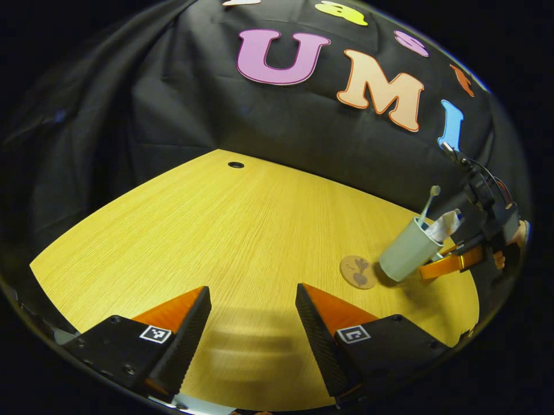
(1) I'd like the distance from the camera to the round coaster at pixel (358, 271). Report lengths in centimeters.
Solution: 29.0
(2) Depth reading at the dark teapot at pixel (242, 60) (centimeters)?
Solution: Not in view
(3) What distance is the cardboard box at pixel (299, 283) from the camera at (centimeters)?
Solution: Can't see any cardboard box
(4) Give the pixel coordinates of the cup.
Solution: (409, 251)
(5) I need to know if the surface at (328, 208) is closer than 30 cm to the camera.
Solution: No
